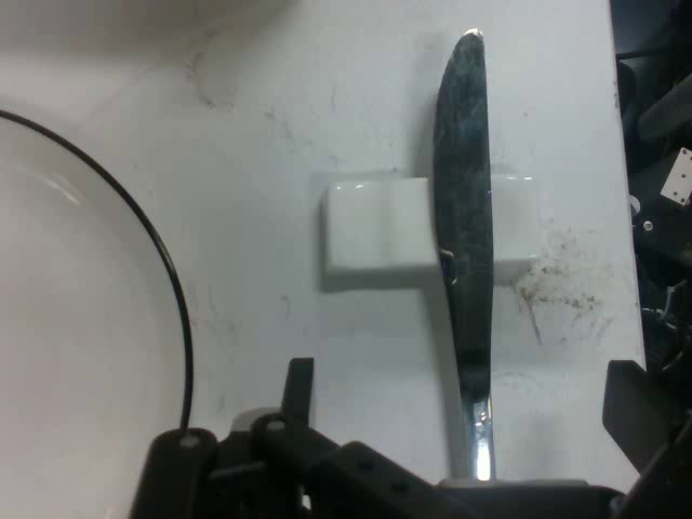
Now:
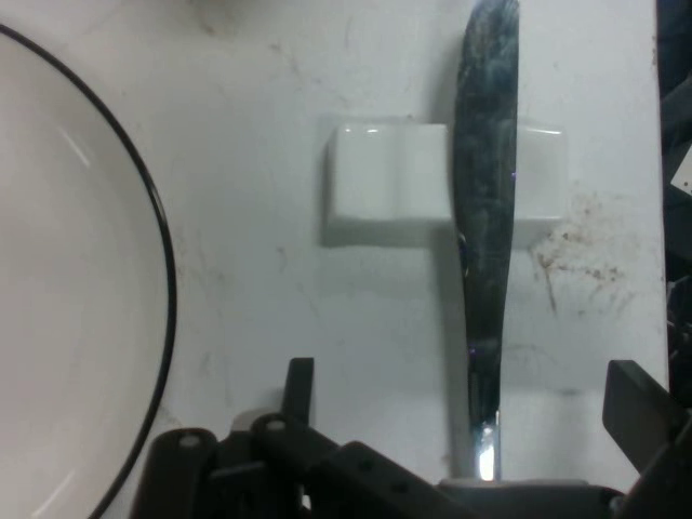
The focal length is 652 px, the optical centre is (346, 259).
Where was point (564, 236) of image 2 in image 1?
[543, 270]
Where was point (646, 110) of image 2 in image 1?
[610, 150]
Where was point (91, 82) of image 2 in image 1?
[105, 157]
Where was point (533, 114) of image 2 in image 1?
[506, 161]
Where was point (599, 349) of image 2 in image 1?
[582, 372]
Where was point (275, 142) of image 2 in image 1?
[273, 200]
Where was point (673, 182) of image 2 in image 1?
[662, 192]
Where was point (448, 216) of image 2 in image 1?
[434, 261]
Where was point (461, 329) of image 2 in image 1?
[454, 361]
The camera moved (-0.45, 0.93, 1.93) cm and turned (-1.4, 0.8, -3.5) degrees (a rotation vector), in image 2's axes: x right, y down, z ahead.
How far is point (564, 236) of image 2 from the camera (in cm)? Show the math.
Match in image 1: (543, 270)
Lens distortion: small
With the camera's turn undone = (543, 270) rotated by (1.4, -0.8, 3.5) degrees = (532, 266)
Parallax in x = 532 - 564 = -32 px
Pixels from centre = 532 - 346 = 186 px
Depth = (focal length * move right - pixels from centre * move ahead) / parallax = (652 * (-0.45) - 186 * 1.93) / (-32) = (-293.4 - 358.98) / (-32) = -652.38 / (-32) = 20.4 cm
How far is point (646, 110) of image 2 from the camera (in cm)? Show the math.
Match in image 1: (610, 150)
Lens distortion: small
With the camera's turn undone = (610, 150) rotated by (1.4, -0.8, 3.5) degrees = (607, 150)
Parallax in y = 150 - 110 = 40 px
Pixels from centre = 150 - 259 = -109 px
Depth = (focal length * move down - pixels from centre * move ahead) / parallax = (652 * 0.93 - (-109) * 1.93) / 40 = (606.36 - (-210.37)) / 40 = 816.73 / 40 = 20.4 cm
